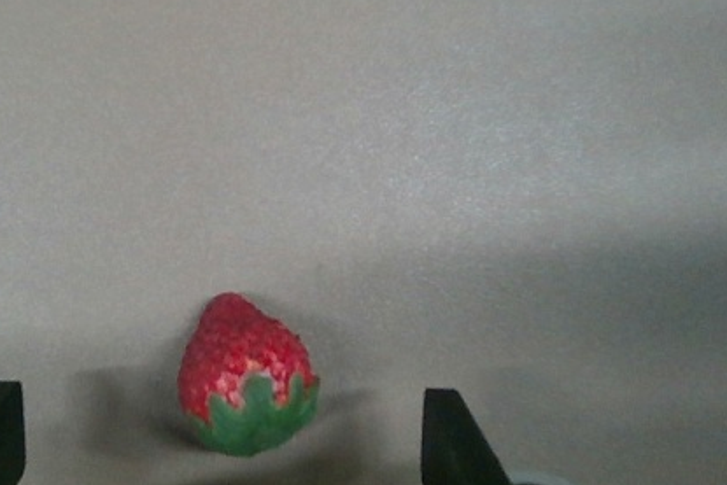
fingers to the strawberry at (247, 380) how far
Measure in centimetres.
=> 2.7 centimetres
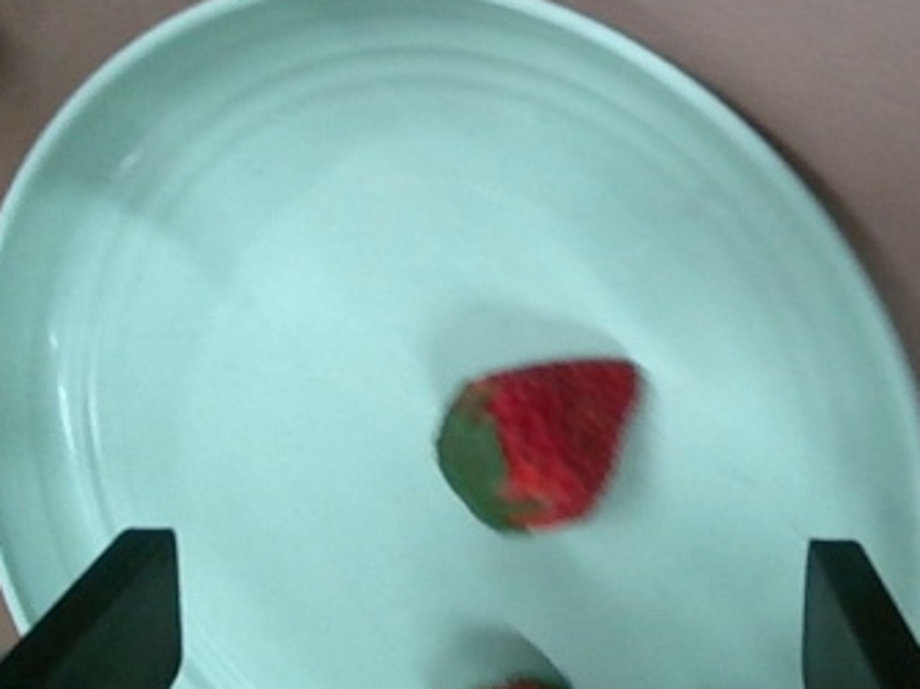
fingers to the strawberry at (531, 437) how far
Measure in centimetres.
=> 2.9 centimetres
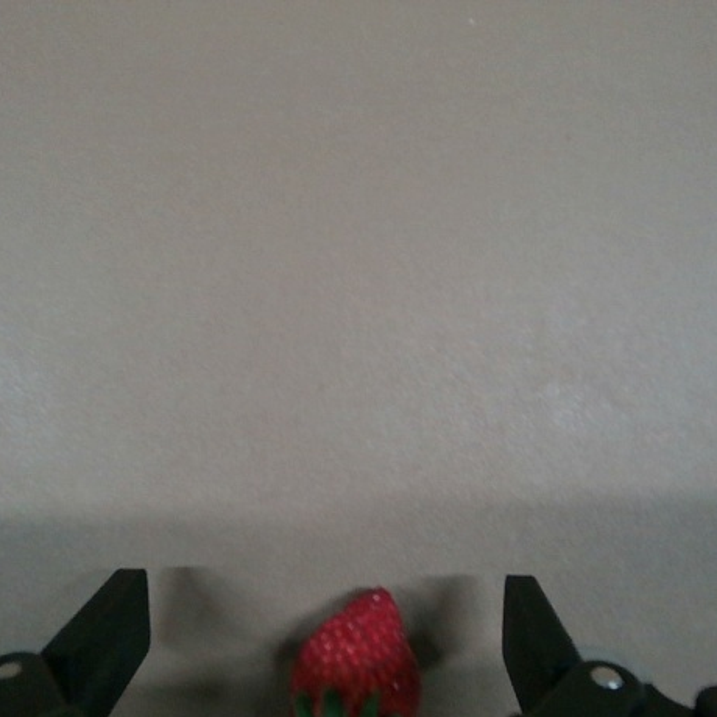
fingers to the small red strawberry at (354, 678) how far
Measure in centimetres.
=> 3.1 centimetres
